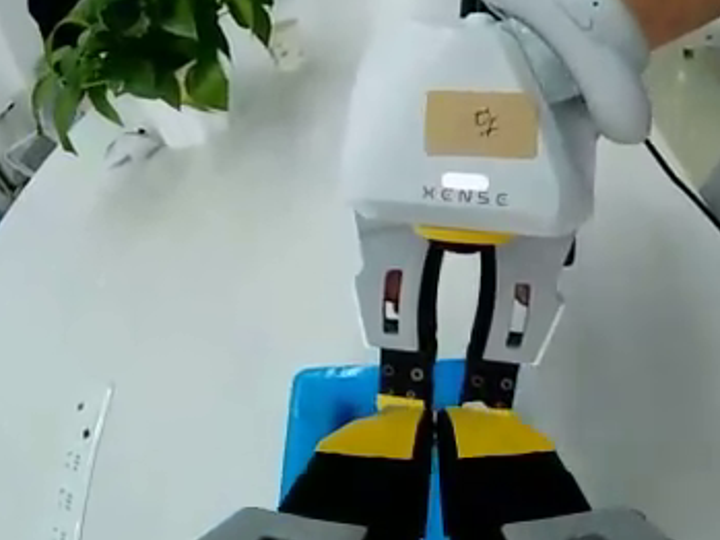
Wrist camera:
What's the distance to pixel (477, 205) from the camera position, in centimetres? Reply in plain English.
Pixel (477, 205) lies at roughly 9.3 centimetres from the camera.

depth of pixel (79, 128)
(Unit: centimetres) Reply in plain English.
The camera is separated from pixel (79, 128) by 89.1 centimetres.

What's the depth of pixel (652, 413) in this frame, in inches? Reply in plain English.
Seen from the camera, pixel (652, 413) lies at a depth of 9.0 inches.

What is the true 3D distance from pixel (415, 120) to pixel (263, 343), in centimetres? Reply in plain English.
A string stretched from pixel (415, 120) to pixel (263, 343) would measure 29.7 centimetres.

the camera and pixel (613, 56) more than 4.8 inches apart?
no

